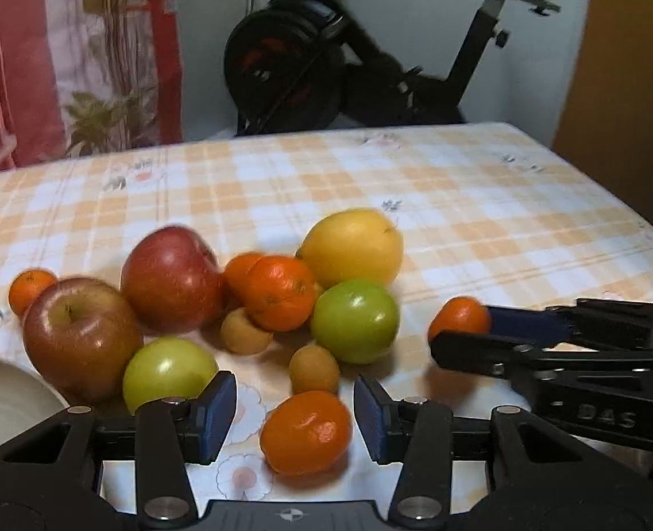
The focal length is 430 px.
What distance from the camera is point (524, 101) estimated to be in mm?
1243

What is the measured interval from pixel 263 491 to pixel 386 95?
1192 millimetres

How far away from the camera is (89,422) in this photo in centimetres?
8.2

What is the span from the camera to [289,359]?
9.36 inches

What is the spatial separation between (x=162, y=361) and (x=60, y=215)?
23.7cm

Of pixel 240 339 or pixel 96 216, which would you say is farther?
pixel 96 216

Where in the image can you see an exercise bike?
(359,64)

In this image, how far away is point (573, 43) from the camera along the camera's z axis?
1058 mm

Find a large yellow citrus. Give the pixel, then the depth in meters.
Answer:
(354,248), 0.247 meters

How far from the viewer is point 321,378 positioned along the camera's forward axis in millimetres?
208

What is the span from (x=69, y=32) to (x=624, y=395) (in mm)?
863

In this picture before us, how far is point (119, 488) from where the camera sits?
0.164m

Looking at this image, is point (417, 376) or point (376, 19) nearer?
point (417, 376)

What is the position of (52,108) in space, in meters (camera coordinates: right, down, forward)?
(-0.483, -0.288, 0.618)

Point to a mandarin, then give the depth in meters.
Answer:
(306, 432), 0.153 meters

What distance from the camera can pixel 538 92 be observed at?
1206 millimetres

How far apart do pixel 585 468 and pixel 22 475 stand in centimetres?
10.3

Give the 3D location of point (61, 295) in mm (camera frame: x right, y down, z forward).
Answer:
(-128, 14, 179)

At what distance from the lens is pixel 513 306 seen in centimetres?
28.7

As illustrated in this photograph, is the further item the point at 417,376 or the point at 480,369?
the point at 417,376
